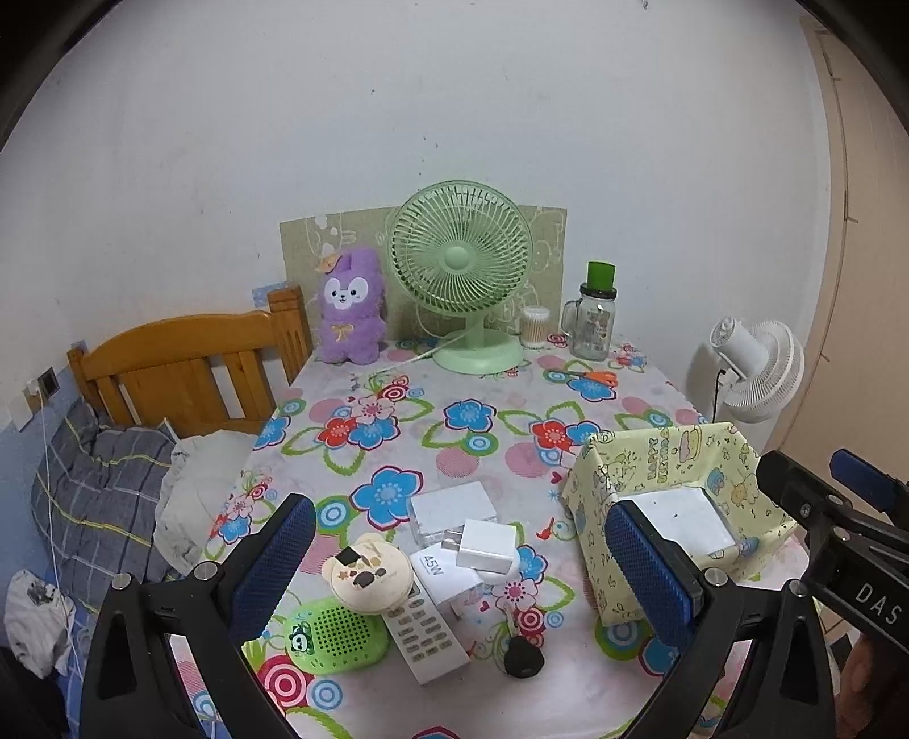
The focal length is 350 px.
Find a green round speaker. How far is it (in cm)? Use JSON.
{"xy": [336, 636], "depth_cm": 23.1}
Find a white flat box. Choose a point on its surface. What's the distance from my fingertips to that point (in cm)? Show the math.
Where the fingertips would meet: pixel (458, 488), depth ~ 13.1 cm
White flat box: pixel (451, 502), depth ~ 34.0 cm
Forward = object depth - fingertip depth = 34.0 - 13.1 = 20.9 cm
Right of the fingertips ~ -0.7 cm
Down from the fingertips ~ 7.0 cm
Total distance = sqrt(forward**2 + right**2 + down**2) = sqrt(20.9**2 + (-0.7)**2 + 7.0**2) = 22.1 cm
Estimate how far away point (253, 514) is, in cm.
34.6
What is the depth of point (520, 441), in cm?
46.1
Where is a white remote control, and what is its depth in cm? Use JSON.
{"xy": [423, 633], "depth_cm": 23.0}
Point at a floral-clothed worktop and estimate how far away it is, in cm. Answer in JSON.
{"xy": [454, 398], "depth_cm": 55.3}
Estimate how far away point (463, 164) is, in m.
0.576
